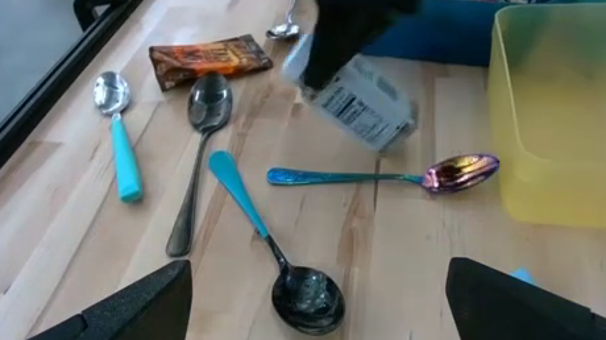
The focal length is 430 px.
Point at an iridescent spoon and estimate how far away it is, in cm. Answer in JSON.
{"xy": [457, 173], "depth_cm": 31.5}
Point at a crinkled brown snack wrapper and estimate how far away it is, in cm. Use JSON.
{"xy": [232, 57], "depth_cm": 47.0}
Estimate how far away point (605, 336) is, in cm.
6.5
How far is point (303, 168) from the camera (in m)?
0.36
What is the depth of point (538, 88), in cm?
38.2
